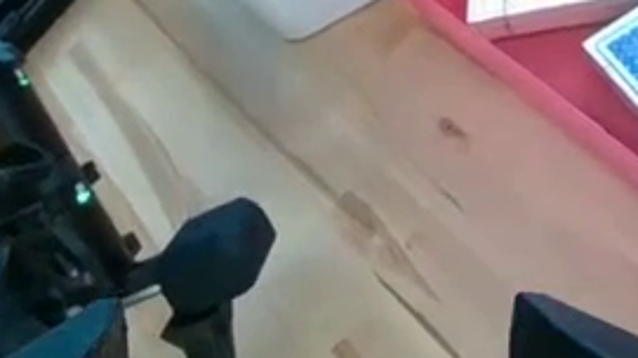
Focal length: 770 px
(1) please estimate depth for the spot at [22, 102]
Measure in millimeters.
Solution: The range from the camera to the spot at [22, 102] is 331 mm.
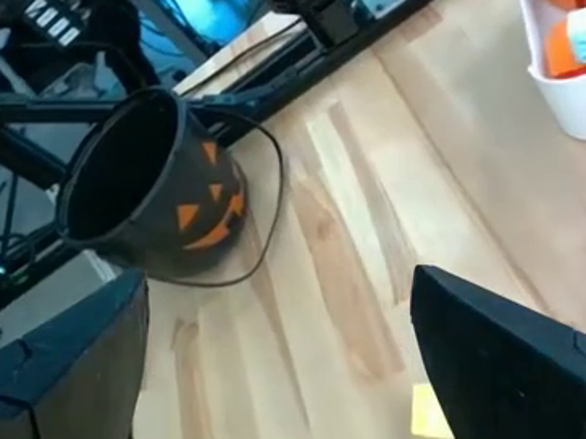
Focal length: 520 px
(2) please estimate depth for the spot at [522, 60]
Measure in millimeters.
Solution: The range from the camera to the spot at [522, 60] is 458 mm.
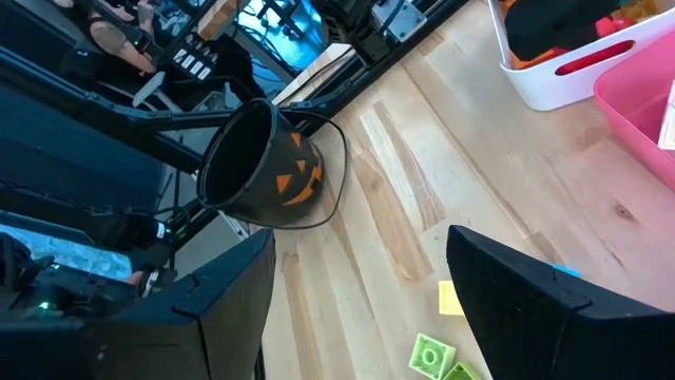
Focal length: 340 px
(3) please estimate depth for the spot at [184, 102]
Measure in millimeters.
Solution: The range from the camera to the spot at [184, 102] is 1928 mm.
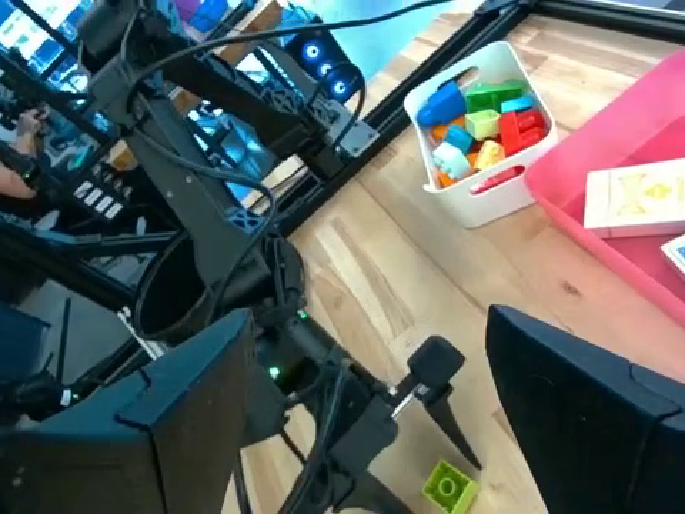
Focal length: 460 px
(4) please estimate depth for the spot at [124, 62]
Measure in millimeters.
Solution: The range from the camera to the spot at [124, 62] is 355 mm.
